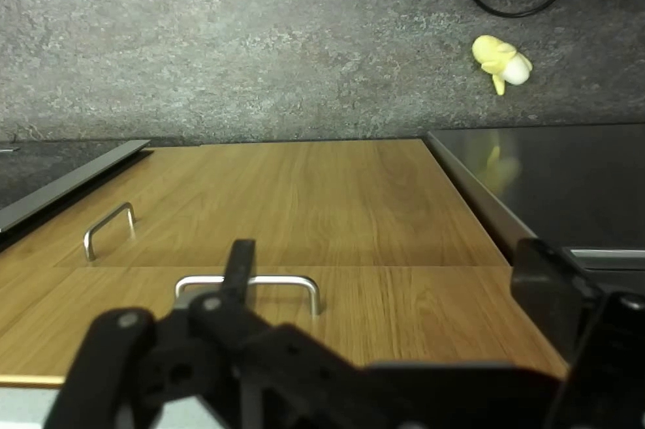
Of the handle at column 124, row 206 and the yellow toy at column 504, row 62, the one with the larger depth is the yellow toy.
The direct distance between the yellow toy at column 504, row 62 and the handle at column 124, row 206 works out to 75.1 centimetres.
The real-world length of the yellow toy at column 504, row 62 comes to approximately 11.3 centimetres.
